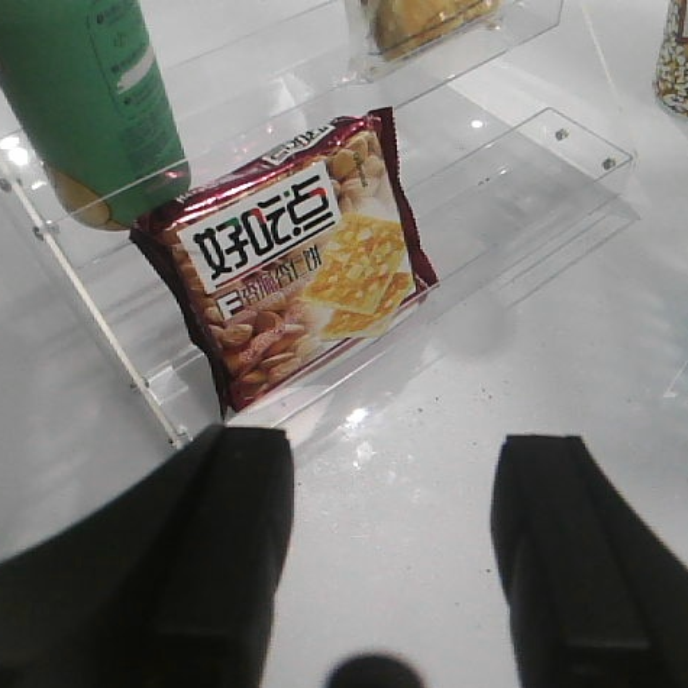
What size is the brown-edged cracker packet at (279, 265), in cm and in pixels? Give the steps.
Real size ≈ 13.6 cm
Endpoints: (184, 316), (406, 198)
Size in pixels = √((406 - 184)² + (316 - 198)²) = 251 px
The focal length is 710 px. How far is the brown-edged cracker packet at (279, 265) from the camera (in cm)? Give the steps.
Distance from the camera = focal length × real size / size in pixels = 710 × 13.6 / 251 = 38.5 cm
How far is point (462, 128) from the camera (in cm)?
56.4
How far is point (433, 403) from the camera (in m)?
0.404
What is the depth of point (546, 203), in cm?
50.7
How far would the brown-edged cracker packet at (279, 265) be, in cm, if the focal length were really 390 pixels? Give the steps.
Distance from the camera = focal length × real size / size in pixels = 390 × 13.6 / 251 = 21.1 cm
